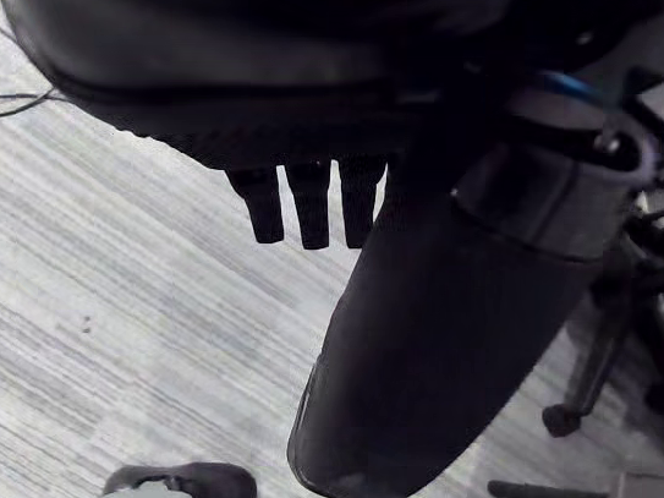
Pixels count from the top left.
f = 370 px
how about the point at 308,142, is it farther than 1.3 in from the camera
yep
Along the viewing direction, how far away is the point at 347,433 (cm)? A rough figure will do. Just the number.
7
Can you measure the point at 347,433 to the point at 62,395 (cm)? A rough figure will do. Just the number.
55
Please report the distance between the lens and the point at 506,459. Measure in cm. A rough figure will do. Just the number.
64
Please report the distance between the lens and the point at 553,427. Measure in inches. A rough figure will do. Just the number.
26
